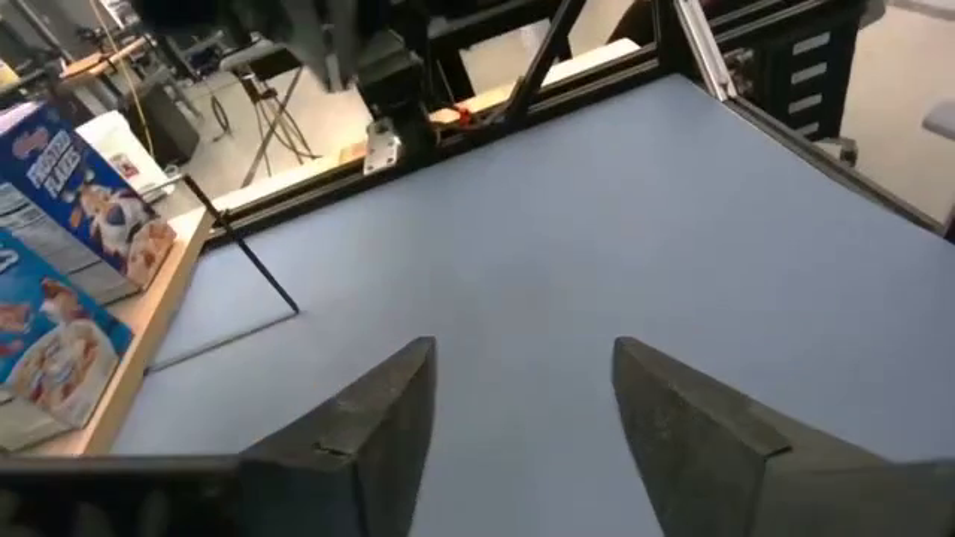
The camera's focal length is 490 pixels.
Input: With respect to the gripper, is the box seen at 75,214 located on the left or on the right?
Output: Left.
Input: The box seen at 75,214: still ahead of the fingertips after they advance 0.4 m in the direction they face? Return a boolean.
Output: False
